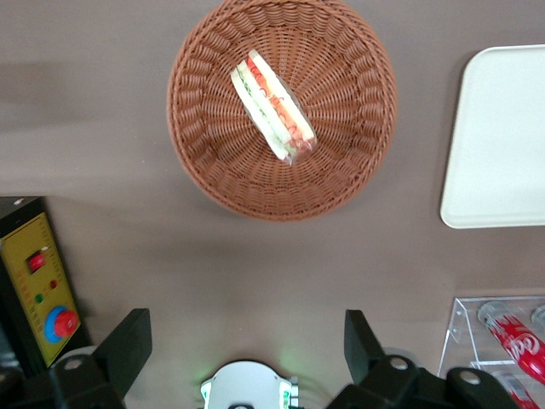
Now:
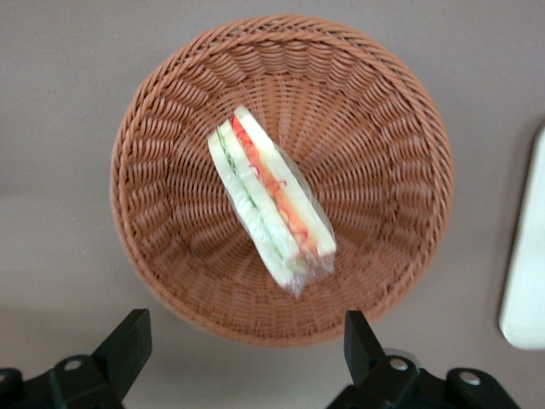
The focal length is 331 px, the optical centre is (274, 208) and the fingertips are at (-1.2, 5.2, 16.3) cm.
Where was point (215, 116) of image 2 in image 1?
[234, 58]
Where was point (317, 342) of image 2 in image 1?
[307, 217]
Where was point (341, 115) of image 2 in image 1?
[322, 55]
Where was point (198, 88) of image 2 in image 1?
[223, 37]
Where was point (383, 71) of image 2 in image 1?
[347, 22]
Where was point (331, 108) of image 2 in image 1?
[315, 50]
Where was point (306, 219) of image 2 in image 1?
[296, 119]
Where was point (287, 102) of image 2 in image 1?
[284, 46]
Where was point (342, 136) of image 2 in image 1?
[323, 71]
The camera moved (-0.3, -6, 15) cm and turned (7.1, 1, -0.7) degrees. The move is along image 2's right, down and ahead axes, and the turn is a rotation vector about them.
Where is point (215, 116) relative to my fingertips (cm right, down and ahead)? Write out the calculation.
Same point in image 1: (234, 58)
Lens distortion: small
Without the rotation = (234, 58) rotated by (-7.1, -1, 0.7) degrees = (232, 104)
Shift in x = 232 - 215 = 17 px
Pixels from centre = 232 - 274 = -42 px
Depth = (focal length * move right - pixels from centre * move ahead) / shift = (331 * (-0.3) - (-42) * 15) / 17 = (-99.3 - (-630)) / 17 = 530.7 / 17 = 31.2 cm
Right of the camera ≈ -5.7 cm
Down from the camera ≈ -8.8 cm
From the fingertips = (right, down, depth) - fingertips = (-5.7, -8.8, 31.2) - (-1.2, 5.2, 16.3) = (-4.5, -14.0, 14.9) cm
If I closed now, would that point be between the fingertips? no
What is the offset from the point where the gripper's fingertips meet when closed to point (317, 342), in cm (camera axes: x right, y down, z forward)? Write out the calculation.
Same point in image 1: (307, 217)
Lens distortion: small
Without the rotation = (307, 217) rotated by (-7.1, -1, 0.7) degrees = (301, 259)
Shift in y = 259 - 342 = -83 px
Pixels from centre = 259 - 208 = 51 px
Depth = (focal length * move down - pixels from centre * move ahead) / shift = (331 * (-6) - 51 * 15) / (-83) = (-1986 - 765) / (-83) = -2751 / (-83) = 33.1 cm
Right of the camera = (x - centre x) * depth / focal length = (317 - 274) * 33.1 / 331 = 4.3 cm
Down from the camera = (y - centre y) * depth / focal length = (342 - 208) * 33.1 / 331 = 13.4 cm
From the fingertips = (right, down, depth) - fingertips = (4.3, 13.4, 33.1) - (-1.2, 5.2, 16.3) = (5.5, 8.2, 16.8) cm
If I closed now, would that point be between the fingertips? no
